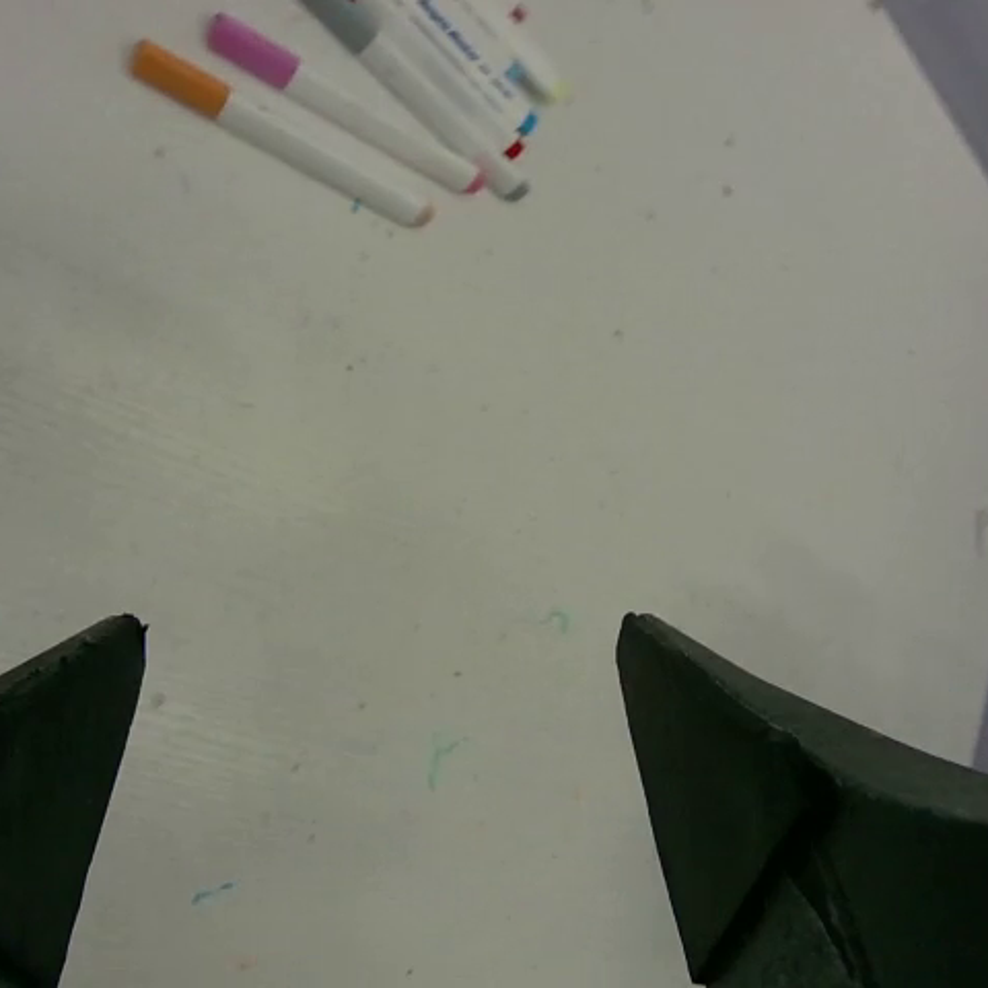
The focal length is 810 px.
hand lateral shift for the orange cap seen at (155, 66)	Left: 8 cm
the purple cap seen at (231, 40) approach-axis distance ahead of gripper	22 cm
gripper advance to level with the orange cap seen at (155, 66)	20 cm
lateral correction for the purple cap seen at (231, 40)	Left
